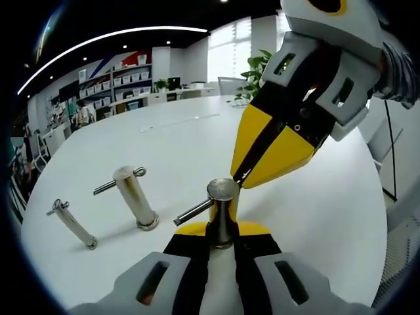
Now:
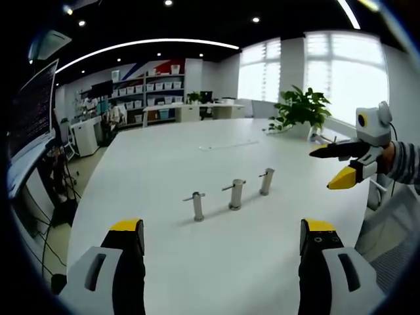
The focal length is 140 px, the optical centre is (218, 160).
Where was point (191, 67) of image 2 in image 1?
[158, 56]
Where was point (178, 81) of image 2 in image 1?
[146, 72]
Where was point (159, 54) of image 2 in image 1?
[125, 46]
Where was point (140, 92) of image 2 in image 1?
[107, 88]
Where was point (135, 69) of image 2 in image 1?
[102, 66]
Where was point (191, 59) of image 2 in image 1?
[158, 47]
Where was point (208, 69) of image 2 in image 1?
[176, 56]
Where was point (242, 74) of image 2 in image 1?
[211, 57]
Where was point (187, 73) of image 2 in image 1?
[154, 62]
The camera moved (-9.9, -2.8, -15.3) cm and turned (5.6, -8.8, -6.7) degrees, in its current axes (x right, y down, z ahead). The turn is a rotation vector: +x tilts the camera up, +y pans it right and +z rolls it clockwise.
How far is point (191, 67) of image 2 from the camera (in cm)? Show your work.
Match in image 1: (158, 56)
Lens distortion: too large to triangulate
Depth ≈ 456.8 cm
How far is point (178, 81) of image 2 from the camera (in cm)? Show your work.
Match in image 1: (146, 72)
Lens distortion: too large to triangulate
Depth ≈ 448.7 cm
